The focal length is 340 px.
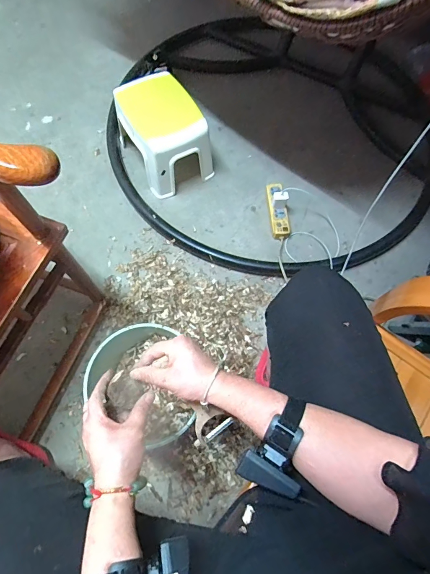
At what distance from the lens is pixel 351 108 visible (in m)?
1.286

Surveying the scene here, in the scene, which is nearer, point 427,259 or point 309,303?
point 309,303

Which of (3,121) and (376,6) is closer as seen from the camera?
(376,6)

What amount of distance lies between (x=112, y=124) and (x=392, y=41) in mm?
1074

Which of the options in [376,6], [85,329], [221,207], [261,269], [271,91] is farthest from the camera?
[271,91]

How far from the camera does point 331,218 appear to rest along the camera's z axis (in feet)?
3.575

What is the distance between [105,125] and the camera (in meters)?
1.189

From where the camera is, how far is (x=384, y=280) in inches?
40.66

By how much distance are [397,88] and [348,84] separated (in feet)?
0.647

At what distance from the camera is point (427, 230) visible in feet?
3.567

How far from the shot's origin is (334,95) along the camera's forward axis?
1.312 metres

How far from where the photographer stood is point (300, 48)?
4.241ft

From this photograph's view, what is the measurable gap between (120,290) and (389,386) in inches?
29.38

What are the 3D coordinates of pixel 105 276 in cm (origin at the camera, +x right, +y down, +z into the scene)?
(-32.2, -3.0, 99.0)

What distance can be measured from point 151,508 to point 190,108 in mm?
1065

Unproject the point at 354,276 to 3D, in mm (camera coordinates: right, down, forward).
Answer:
(431, -33, 1035)

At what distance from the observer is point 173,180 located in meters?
1.057

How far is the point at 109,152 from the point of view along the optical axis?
113.2 cm

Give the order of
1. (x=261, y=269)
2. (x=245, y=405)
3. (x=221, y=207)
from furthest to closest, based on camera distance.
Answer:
(x=221, y=207), (x=261, y=269), (x=245, y=405)

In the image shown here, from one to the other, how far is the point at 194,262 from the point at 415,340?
669mm

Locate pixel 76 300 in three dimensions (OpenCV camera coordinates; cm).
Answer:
(-39.9, 3.8, 96.7)

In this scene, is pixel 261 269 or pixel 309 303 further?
pixel 261 269

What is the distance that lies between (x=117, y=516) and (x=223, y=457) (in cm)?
52.2
